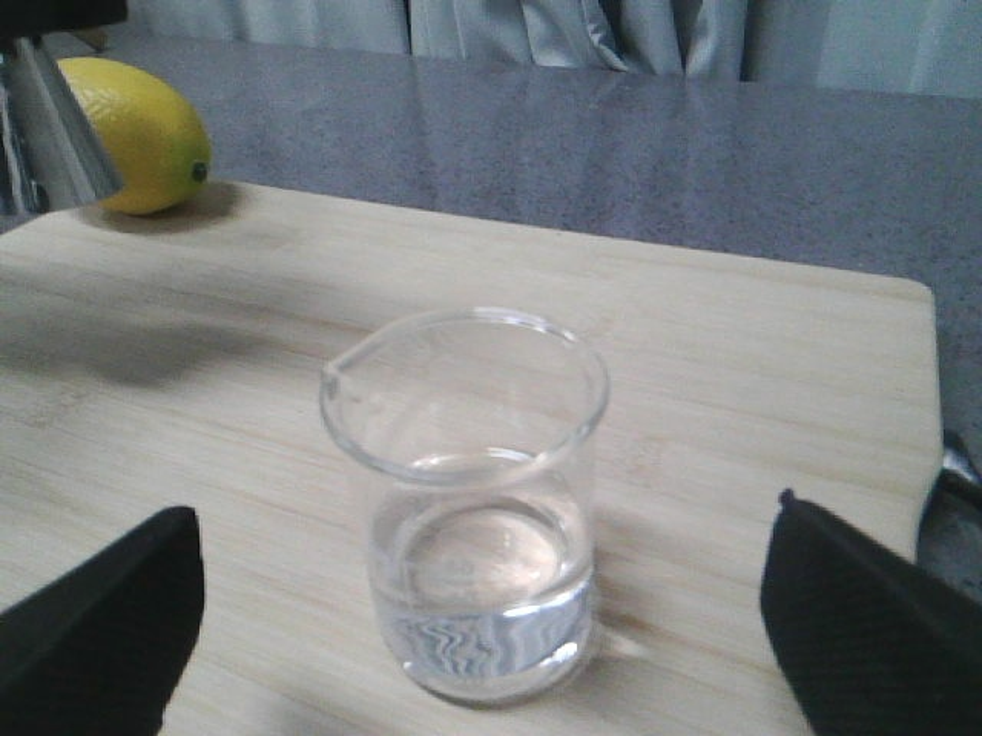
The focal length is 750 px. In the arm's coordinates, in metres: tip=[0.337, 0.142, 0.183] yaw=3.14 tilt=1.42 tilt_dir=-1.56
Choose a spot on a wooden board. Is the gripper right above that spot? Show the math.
Wooden board: at (169, 338)
Spot straight below the gripper: (518, 725)
Offset right in the picture ~ -0.113 m
Offset up in the picture ~ 0.145 m
Picture right, in the arm's axes = (cos(yaw), sin(yaw)) = (cos(3.14), sin(3.14)) = (-1.000, 0.002)
Picture up, in the arm's axes = (-sin(yaw), cos(yaw)) = (-0.002, -1.000)
Move = offset right * picture right + offset up * picture up = -0.113 * (-1.000, 0.002) + 0.145 * (-0.002, -1.000) = (0.113, -0.145) m
Target = tip + move = (0.337, 0.142) + (0.113, -0.145) = (0.450, -0.003) m
Distance to move = sqrt(0.113**2 + (-0.145)**2) = 0.184 m
Lined up (within 0.02 m)? 0.184 >= 0.02, so no
